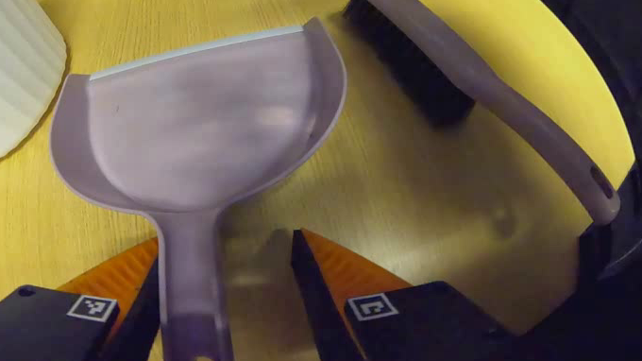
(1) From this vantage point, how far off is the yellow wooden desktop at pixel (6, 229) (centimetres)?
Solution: The depth is 14.5 centimetres.
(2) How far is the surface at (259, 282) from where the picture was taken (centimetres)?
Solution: About 16.9 centimetres.
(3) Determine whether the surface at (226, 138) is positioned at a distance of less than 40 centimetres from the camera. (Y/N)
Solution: Y
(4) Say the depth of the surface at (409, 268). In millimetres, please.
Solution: Maybe 183 millimetres.
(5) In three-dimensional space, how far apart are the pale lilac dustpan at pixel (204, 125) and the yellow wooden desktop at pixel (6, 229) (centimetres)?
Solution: Best guess: 20.5 centimetres.
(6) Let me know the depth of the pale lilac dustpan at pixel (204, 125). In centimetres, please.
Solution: 18.4 centimetres.
